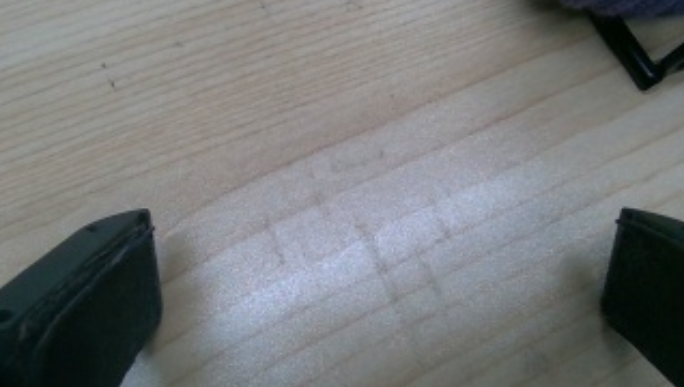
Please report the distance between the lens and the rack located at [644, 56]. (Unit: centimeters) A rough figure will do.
11
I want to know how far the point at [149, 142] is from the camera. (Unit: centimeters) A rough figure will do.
11
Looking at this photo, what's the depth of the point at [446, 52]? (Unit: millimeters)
119
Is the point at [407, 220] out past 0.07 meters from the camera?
yes
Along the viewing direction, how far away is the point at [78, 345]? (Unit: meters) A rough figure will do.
0.06
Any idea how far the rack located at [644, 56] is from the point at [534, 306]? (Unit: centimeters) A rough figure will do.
7
